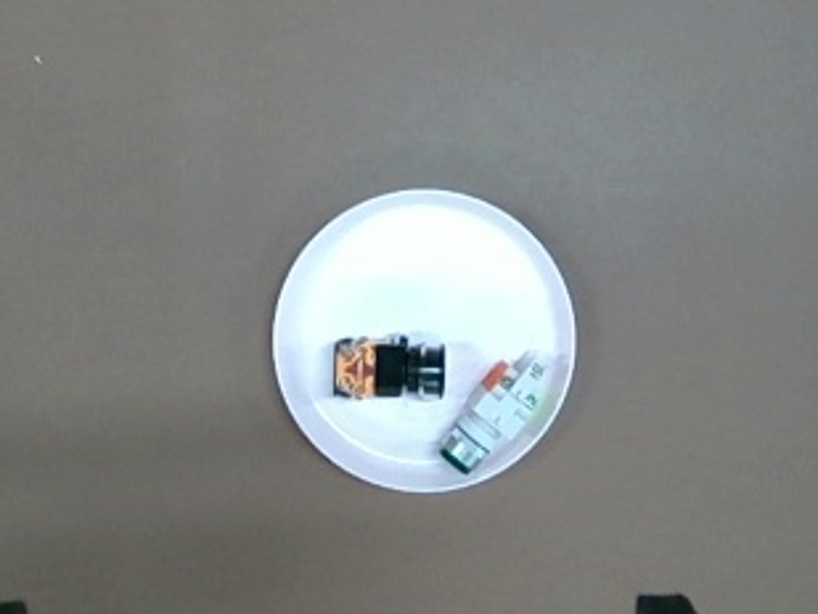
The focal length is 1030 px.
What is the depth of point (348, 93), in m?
0.64
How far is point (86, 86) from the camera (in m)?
0.64
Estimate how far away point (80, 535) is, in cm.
63.7
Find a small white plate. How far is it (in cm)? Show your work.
Position in the image: (432, 265)
Edges: (273, 341), (573, 341)
Size in the image = 573 − 273 = 300 px
Real size ≈ 18.3 cm
Distance from the camera = focal length × real size ÷ size in the image = 1030 × 18.3 ÷ 300 = 62.8 cm
